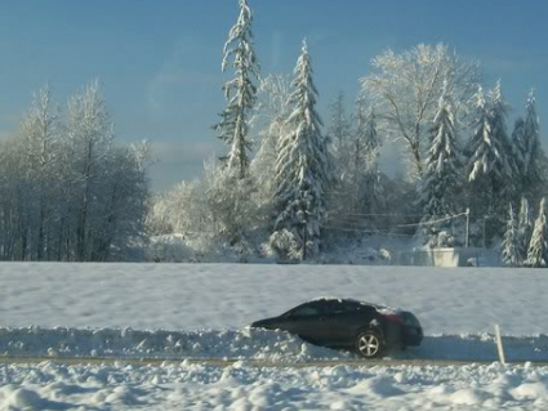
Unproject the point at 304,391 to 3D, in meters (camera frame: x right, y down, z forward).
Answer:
(0.34, 2.01, 8.81)

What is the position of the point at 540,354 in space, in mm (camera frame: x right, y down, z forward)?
(6682, 3742, 20235)

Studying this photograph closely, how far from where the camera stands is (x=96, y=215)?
65664 mm

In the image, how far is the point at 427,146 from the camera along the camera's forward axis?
2850 inches

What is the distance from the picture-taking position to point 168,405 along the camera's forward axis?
782 cm

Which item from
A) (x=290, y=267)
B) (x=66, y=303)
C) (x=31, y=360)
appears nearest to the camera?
(x=31, y=360)

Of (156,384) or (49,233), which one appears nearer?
(156,384)

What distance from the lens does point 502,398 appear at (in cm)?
796

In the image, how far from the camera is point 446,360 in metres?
18.9

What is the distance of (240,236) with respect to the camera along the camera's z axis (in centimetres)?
6588

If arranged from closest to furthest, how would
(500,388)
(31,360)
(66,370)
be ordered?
(500,388) < (66,370) < (31,360)

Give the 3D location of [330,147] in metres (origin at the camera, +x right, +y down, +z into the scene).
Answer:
(4.72, -4.80, 68.15)

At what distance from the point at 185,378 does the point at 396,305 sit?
15.7 metres

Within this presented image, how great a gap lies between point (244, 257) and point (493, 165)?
22.3 meters

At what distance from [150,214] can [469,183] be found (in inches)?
1147

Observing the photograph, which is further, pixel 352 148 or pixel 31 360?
pixel 352 148

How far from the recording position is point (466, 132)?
72147 mm

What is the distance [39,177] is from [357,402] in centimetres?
6126

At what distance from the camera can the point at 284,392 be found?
28.2ft

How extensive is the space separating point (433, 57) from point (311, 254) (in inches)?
897

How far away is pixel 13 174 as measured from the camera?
222 ft

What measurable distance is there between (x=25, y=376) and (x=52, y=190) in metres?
56.2

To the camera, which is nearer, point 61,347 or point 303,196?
point 61,347
